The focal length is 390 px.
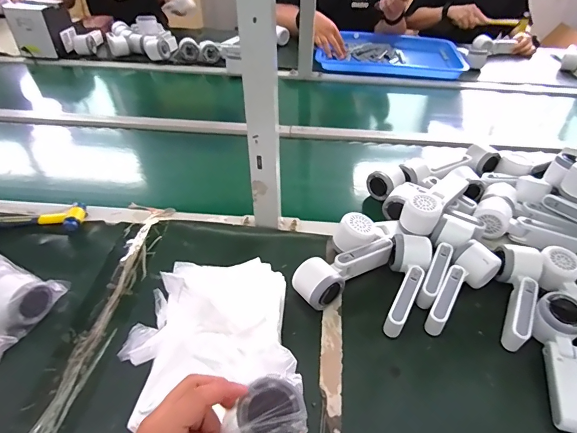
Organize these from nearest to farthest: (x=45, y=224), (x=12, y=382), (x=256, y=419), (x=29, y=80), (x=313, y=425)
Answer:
(x=256, y=419) < (x=313, y=425) < (x=12, y=382) < (x=45, y=224) < (x=29, y=80)

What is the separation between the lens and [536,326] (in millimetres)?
499

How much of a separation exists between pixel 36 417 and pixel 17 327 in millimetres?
127

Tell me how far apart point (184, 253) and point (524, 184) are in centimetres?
61.2

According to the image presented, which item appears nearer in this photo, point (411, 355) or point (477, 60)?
point (411, 355)

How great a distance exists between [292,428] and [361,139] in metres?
0.73

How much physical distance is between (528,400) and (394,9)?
3.855 feet

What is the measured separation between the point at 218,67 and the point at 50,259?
801 millimetres

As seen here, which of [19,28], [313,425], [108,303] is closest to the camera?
[313,425]

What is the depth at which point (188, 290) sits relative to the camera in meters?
0.47

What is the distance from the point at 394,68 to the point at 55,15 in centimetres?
104.9

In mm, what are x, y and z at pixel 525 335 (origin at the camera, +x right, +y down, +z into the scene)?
(300, 150, 475)

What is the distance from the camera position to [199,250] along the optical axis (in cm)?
62.4

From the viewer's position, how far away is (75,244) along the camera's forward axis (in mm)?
649

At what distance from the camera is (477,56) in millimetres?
1228

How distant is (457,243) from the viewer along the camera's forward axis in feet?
1.91

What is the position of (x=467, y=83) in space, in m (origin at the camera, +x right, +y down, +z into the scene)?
(0.569, -0.420, 1.207)

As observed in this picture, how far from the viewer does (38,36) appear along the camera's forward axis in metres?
1.20

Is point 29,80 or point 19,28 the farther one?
point 29,80

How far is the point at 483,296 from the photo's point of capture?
56.5 centimetres

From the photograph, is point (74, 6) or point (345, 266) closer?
point (345, 266)

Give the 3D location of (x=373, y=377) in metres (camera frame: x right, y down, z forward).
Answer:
(0.106, 0.200, 0.474)

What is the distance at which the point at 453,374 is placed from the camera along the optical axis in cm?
47.5
